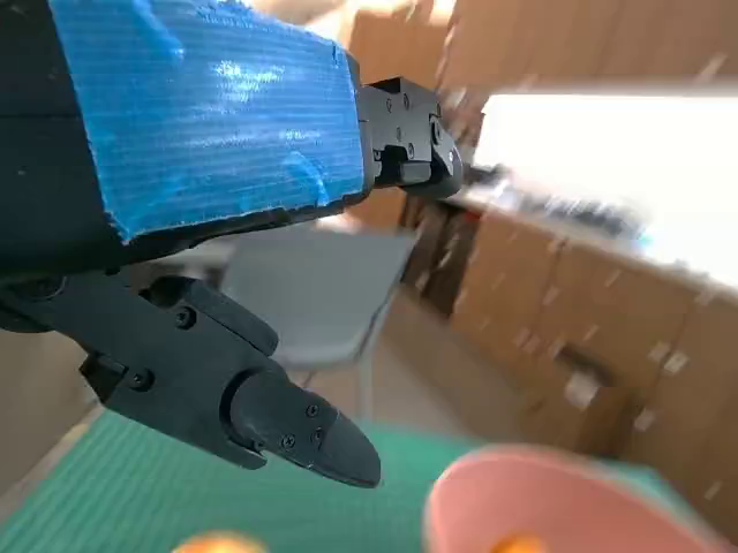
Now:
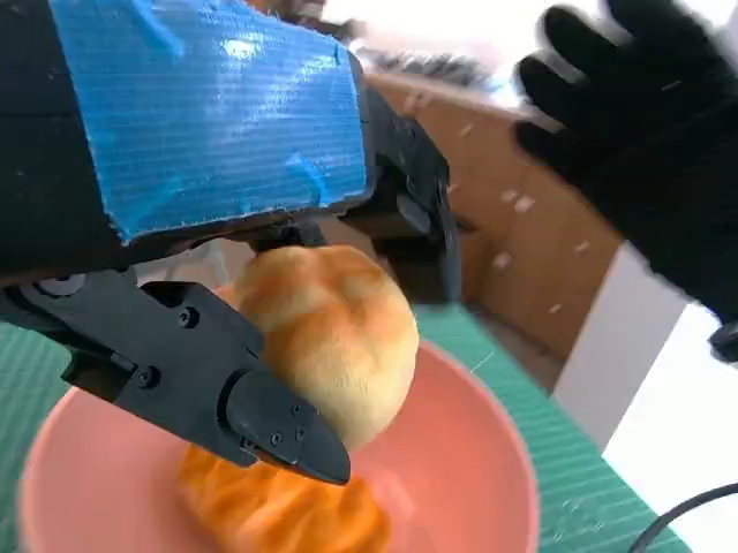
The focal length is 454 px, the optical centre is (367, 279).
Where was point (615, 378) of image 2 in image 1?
out of view
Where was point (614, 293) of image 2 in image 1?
out of view
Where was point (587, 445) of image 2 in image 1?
out of view
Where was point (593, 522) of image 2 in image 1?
out of view
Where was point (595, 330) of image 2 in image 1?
out of view
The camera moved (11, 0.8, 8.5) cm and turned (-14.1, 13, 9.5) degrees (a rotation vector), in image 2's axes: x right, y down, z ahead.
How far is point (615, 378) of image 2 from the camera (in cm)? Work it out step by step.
Same point in image 1: out of view, so can't triangulate
Estimated depth ≈ 87.7 cm
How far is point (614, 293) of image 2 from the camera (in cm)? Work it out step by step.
Same point in image 1: out of view, so can't triangulate
Estimated depth ≈ 89.0 cm
